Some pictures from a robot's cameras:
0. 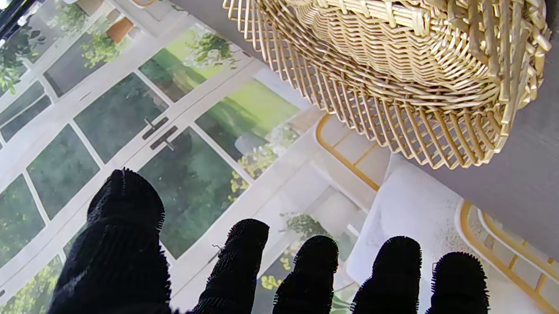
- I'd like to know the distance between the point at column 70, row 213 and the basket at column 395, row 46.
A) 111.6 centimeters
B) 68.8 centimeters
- B) 68.8 centimeters
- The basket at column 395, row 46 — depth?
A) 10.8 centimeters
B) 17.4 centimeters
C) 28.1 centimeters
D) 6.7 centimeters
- C) 28.1 centimeters
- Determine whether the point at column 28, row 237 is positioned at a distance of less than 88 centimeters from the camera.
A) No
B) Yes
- B) Yes
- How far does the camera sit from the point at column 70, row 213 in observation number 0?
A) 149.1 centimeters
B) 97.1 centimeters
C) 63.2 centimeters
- C) 63.2 centimeters
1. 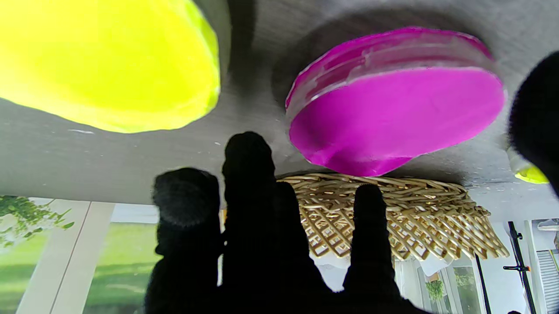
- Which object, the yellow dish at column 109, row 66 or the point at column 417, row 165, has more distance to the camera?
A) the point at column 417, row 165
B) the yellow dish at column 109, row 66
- A) the point at column 417, row 165
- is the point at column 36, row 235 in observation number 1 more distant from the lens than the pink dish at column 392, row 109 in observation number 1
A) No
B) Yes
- B) Yes
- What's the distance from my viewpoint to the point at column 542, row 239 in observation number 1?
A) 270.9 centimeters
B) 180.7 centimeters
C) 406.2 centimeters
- B) 180.7 centimeters
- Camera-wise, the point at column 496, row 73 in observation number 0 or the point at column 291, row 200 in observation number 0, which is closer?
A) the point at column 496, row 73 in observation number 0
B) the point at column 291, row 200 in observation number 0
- A) the point at column 496, row 73 in observation number 0
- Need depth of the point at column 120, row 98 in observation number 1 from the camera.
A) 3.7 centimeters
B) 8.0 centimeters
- B) 8.0 centimeters
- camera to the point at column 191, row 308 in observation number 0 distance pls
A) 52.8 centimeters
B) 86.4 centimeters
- A) 52.8 centimeters
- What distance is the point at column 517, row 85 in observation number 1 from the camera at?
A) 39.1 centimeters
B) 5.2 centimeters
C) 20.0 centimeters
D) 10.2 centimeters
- D) 10.2 centimeters
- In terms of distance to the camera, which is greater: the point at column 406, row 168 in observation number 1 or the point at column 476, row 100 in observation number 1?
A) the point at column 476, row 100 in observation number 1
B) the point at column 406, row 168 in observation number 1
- B) the point at column 406, row 168 in observation number 1
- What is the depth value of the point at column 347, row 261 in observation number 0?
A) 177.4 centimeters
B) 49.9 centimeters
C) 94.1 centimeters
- B) 49.9 centimeters
